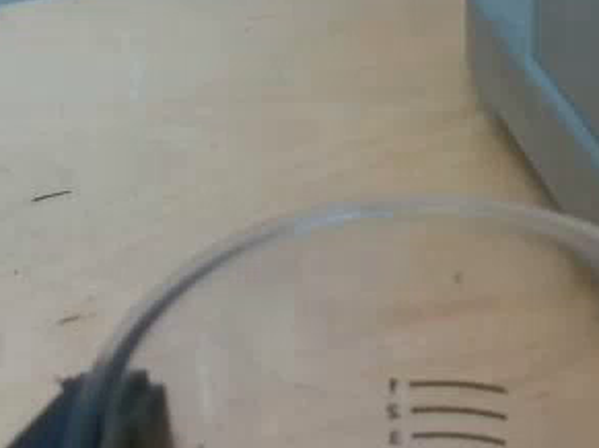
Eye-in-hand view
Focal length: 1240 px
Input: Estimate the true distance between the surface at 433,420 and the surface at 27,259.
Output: approx. 27.9cm
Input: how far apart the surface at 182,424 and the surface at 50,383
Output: approx. 23.8cm
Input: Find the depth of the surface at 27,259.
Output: approx. 38.9cm
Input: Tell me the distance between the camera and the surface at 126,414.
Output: approx. 10.7cm
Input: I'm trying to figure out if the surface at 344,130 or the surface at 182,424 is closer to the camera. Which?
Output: the surface at 182,424
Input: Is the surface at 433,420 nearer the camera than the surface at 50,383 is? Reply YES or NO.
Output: YES
